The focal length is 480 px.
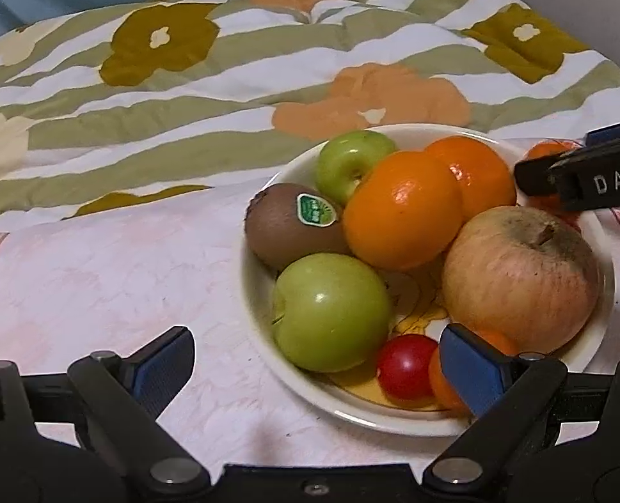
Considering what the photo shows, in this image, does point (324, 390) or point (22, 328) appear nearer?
point (324, 390)

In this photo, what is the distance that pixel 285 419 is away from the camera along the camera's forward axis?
0.22m

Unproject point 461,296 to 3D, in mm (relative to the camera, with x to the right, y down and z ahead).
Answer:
(64, 20, 195)

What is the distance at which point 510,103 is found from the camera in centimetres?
63.6

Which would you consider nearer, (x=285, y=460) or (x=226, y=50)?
(x=285, y=460)

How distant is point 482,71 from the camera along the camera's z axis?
67.9cm

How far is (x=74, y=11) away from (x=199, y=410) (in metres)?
1.46

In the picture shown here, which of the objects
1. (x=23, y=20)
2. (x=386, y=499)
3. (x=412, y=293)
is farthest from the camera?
(x=23, y=20)

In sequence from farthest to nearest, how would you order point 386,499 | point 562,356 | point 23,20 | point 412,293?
point 23,20 > point 412,293 > point 562,356 > point 386,499

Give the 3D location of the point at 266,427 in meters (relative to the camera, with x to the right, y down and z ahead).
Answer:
(-0.021, 0.085, 0.219)

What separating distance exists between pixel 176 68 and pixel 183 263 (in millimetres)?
608

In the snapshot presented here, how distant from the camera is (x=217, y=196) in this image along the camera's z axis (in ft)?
1.09

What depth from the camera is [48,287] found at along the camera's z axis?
28.9cm

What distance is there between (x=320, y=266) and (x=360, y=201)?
34mm

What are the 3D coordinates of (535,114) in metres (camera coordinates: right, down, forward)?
(0.323, -0.193, 0.609)

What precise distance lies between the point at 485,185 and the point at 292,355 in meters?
0.13

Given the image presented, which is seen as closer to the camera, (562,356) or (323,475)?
(323,475)

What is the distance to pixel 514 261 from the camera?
0.18 meters

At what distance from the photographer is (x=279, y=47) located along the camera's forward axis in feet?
2.43

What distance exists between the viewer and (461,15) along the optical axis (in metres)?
0.84

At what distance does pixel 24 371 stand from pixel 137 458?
239 mm

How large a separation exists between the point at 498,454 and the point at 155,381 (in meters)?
0.09

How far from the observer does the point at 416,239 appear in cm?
20.3
